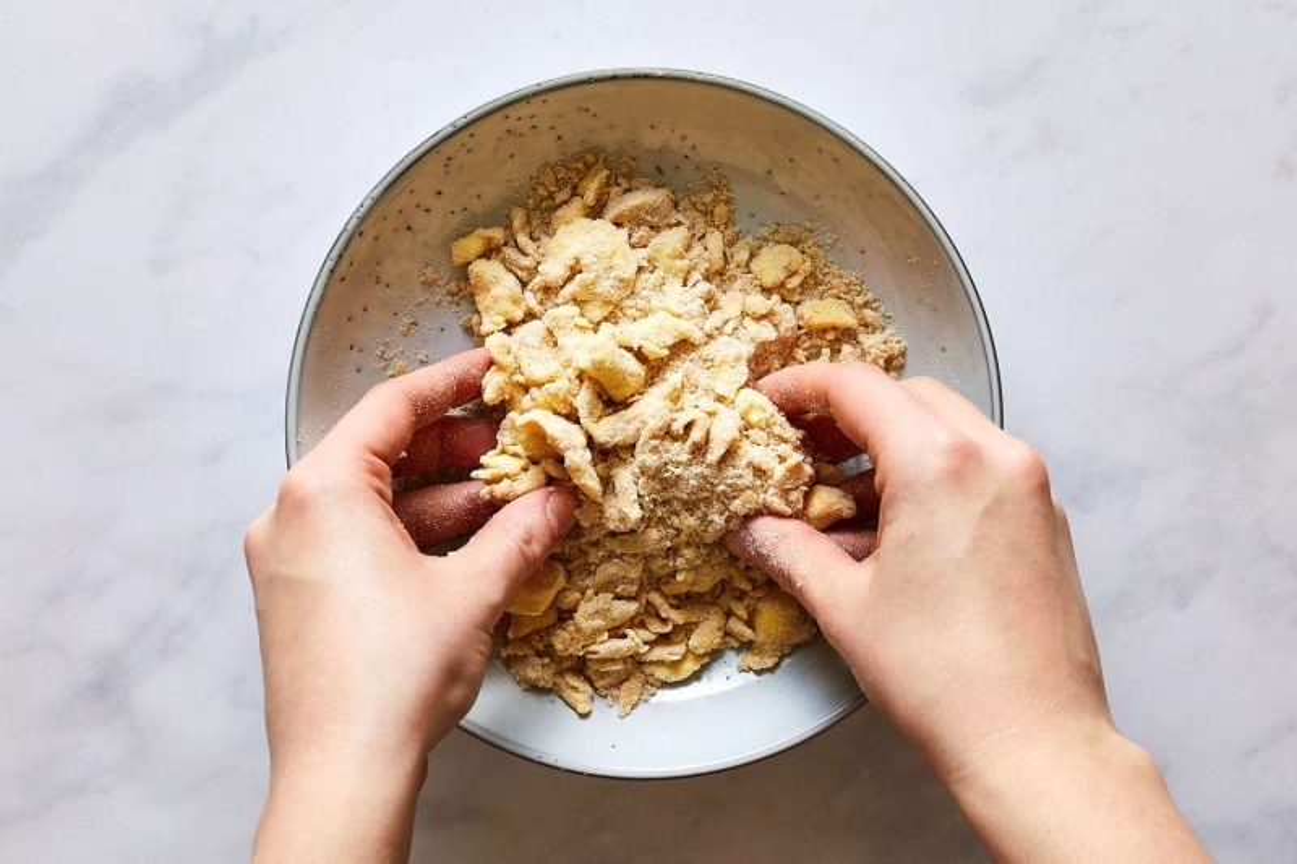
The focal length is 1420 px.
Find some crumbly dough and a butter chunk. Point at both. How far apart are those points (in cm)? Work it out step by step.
Crumbly dough: at (652, 417), depth ≈ 49.3 cm
Butter chunk: at (566, 448), depth ≈ 48.9 cm
Offset in the image plane ≈ 3.1 cm
Depth offset = 49.3 - 48.9 = 0.4 cm
Distance = sqrt(offset in the image plane^2 + depth offset^2) = sqrt(3.1^2 + 0.4^2) = 3.1 cm
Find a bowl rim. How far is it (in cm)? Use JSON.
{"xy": [552, 88], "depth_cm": 50.5}
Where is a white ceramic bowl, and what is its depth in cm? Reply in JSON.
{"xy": [764, 192], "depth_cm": 55.0}
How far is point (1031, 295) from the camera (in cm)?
58.0
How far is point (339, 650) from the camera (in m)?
0.446
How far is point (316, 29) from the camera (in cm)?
57.7
